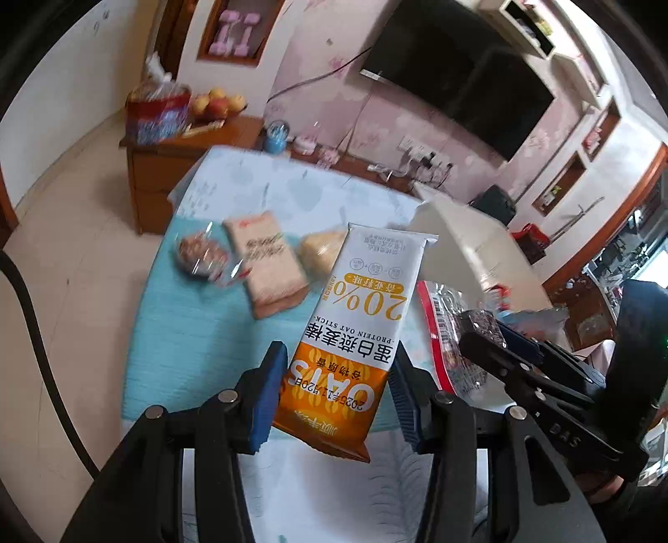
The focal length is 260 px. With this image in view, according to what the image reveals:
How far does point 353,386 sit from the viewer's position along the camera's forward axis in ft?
0.315

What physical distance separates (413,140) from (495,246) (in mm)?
1043

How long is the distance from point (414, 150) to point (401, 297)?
144.0 centimetres

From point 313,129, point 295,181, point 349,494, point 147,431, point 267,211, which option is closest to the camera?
point 147,431

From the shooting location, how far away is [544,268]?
159.6cm

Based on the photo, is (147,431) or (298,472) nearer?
(147,431)

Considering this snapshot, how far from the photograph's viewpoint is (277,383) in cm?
9.3

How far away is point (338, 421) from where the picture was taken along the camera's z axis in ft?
0.299

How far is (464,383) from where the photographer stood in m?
0.136

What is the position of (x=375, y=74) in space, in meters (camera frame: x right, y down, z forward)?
(0.195, -0.945, 0.865)

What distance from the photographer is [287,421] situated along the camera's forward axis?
9.6 cm

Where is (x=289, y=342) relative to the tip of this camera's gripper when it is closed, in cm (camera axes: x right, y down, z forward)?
(-3.9, 2.0, 10.2)

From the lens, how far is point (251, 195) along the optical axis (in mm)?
330

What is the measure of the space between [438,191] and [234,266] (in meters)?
1.579

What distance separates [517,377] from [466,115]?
4.726 feet

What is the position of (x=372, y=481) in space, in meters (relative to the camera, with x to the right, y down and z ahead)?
(0.036, 0.176, 0.177)

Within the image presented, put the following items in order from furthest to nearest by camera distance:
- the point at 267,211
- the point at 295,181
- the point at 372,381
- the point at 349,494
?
the point at 295,181, the point at 267,211, the point at 349,494, the point at 372,381

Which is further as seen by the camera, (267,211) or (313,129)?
(313,129)

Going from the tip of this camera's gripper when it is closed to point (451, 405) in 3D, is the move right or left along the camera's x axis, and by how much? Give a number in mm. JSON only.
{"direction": "right", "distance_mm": 38}

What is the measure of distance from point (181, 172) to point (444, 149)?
134.9 centimetres

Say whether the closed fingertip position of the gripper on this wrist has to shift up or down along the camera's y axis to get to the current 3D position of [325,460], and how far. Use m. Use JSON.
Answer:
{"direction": "down", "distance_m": 0.112}

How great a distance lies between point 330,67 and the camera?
87.0 centimetres

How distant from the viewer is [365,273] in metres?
0.118

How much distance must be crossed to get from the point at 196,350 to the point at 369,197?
0.379m

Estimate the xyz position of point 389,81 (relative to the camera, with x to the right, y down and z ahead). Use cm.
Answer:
(26.3, -93.3, 89.3)

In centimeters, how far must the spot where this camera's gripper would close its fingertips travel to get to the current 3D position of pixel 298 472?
12.4
